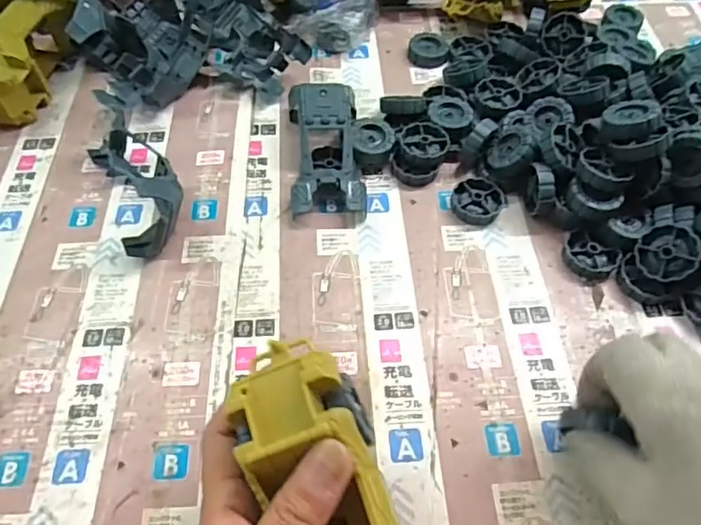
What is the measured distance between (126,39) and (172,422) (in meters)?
0.382

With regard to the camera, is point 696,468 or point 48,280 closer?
point 696,468

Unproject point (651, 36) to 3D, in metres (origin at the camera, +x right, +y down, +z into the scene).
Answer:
(0.302, -0.226, 0.564)

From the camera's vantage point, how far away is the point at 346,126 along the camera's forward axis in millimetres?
444

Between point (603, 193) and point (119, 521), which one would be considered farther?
point (603, 193)

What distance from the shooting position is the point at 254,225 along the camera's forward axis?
431mm

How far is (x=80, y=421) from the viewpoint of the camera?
35.0 cm

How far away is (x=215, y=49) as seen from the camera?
54.4 centimetres

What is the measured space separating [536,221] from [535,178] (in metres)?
0.036

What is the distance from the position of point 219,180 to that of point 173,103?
0.108 m

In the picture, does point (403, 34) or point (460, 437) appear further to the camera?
point (403, 34)

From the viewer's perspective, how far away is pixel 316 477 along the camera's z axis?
0.232 meters

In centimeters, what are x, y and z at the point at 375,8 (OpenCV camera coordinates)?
(2.5, -25.3, 55.9)

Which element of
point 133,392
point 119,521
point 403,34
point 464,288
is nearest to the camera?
point 119,521

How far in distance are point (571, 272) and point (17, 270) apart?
40.9 cm

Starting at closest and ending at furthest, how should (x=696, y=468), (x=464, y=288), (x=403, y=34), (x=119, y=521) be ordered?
(x=696, y=468) < (x=119, y=521) < (x=464, y=288) < (x=403, y=34)

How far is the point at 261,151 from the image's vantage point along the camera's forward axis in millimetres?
474

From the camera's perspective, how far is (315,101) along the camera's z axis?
0.444m

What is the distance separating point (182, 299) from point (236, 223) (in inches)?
2.87

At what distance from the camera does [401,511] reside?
12.64 inches

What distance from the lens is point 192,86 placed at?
517mm

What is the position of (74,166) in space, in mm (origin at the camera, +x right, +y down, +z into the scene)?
(-231, -81, 472)

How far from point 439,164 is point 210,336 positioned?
8.94 inches
